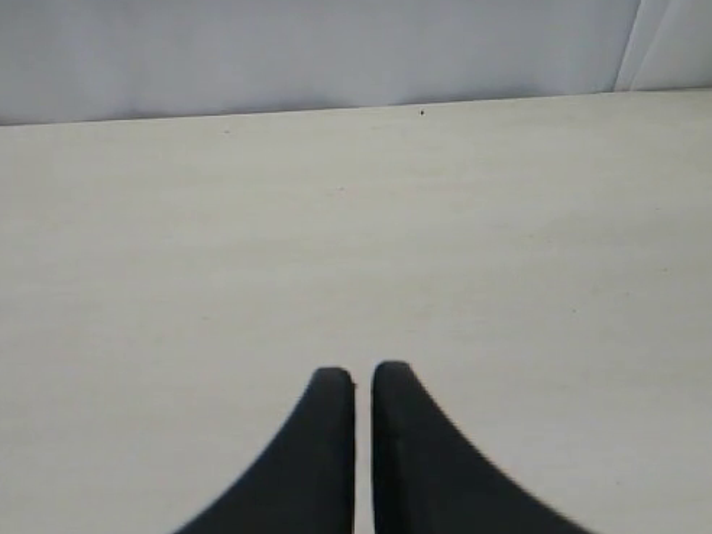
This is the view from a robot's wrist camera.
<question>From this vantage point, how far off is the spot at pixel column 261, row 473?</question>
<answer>8.2 centimeters</answer>
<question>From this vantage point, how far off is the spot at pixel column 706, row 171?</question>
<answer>58.7 centimeters</answer>
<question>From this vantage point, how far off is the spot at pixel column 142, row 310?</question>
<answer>43.9 centimeters</answer>
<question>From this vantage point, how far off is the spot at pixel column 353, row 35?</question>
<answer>65.7 centimeters</answer>
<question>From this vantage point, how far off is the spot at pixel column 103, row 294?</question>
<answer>45.2 centimeters</answer>
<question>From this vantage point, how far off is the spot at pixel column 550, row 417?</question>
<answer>37.0 centimeters</answer>
